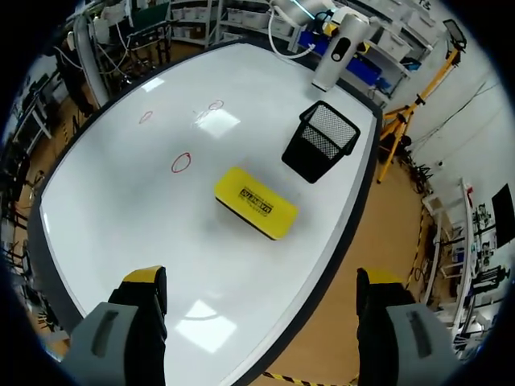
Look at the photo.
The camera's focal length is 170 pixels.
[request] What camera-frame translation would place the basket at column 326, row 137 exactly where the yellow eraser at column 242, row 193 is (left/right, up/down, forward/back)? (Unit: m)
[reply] Left 0.10 metres, down 0.07 metres, forward 0.03 metres
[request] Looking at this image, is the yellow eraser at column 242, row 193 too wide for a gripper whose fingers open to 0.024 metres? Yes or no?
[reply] Yes
